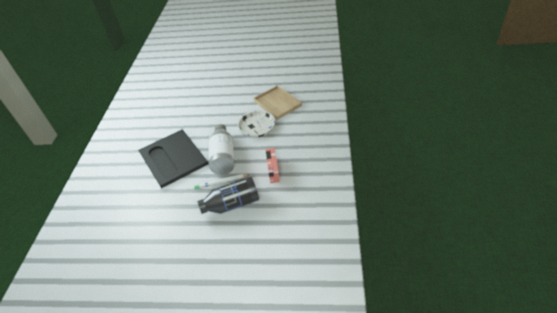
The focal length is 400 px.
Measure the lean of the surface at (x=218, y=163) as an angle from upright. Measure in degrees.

0

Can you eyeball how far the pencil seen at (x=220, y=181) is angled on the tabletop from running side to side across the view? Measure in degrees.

13

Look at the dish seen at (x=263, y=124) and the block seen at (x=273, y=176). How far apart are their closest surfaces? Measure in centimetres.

7.7

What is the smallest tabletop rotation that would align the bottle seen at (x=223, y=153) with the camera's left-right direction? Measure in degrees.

83

